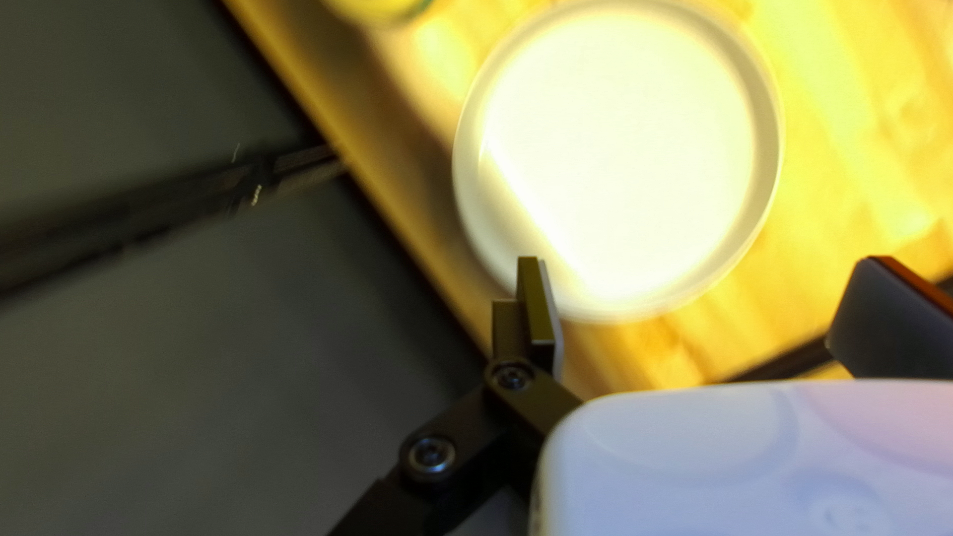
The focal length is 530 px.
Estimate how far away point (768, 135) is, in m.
0.391
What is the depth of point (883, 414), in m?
0.073
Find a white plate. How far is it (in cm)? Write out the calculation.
Pixel: (620, 154)
Edges: (452, 161), (782, 161)
Span in the image = 782 - 452 = 330 px
True span ~ 25.2 cm
Depth = focal length * true span / span in the image = 530 * 25.2 / 330 = 40.5 cm
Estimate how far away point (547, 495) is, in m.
0.069
